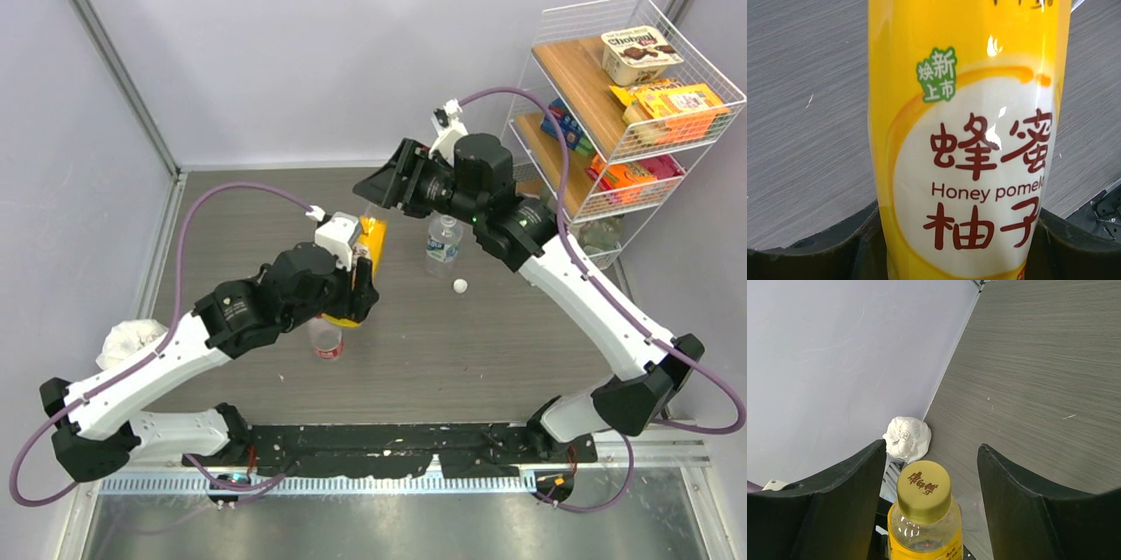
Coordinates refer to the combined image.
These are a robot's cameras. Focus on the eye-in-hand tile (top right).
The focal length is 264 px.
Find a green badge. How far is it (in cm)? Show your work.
Location: (937, 75)
Opposite edges: (936, 47), (936, 101)
Size in the image = 101 - 47 = 54 px
Actual size: about 1.3 cm
Distance = focal length * actual size / size in the image = 264 * 1.3 / 54 = 6.4 cm
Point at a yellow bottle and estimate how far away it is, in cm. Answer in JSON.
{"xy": [968, 167], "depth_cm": 7.1}
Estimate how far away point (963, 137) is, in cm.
6.9
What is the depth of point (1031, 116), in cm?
7.0
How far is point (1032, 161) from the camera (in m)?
0.07
